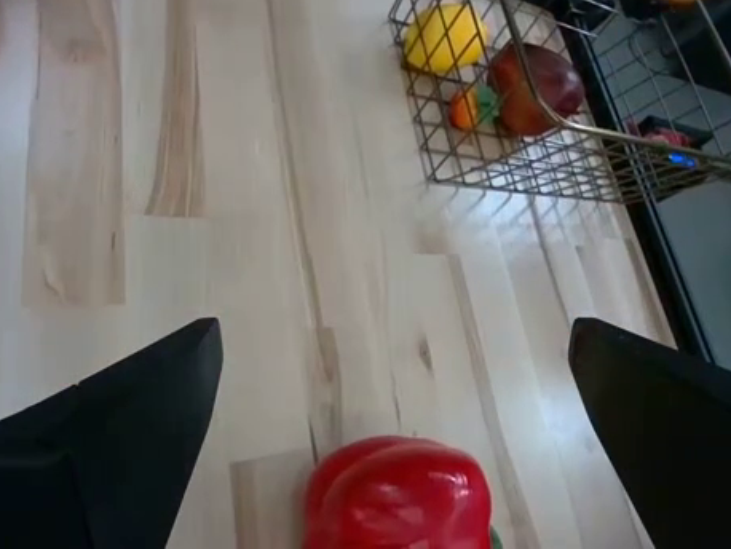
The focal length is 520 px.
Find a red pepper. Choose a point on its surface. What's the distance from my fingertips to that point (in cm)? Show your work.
Where the fingertips would meet: pixel (409, 346), depth ≈ 10.9 cm
Red pepper: pixel (398, 493), depth ≈ 21.3 cm
Ahead = object depth - fingertip depth = 21.3 - 10.9 = 10.4 cm
Right of the fingertips ≈ 0.6 cm
Down from the fingertips ≈ 7.9 cm
Distance = √(ahead² + right² + down²) = √(10.4² + 0.6² + 7.9²) = 13.1 cm
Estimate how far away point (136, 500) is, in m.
0.073
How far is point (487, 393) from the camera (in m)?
0.337
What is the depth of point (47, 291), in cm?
23.6
